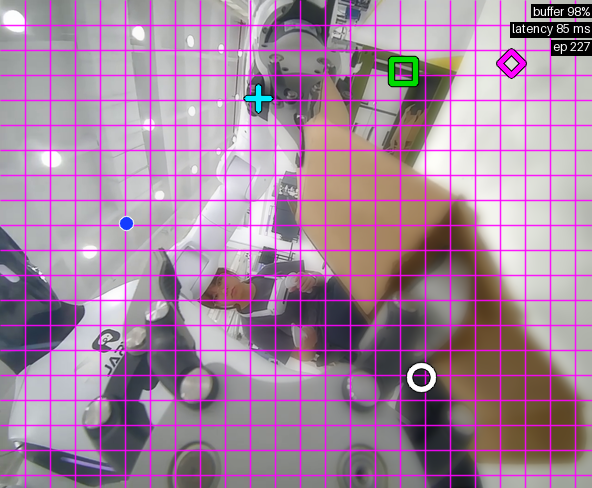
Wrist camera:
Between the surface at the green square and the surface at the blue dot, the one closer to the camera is the surface at the green square.
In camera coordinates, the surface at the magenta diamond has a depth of 0.300 m.
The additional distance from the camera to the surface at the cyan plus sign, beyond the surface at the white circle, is 0.102 m.
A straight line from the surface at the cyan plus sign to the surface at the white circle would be 0.196 m long.
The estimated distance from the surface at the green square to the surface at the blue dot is 5.497 m.
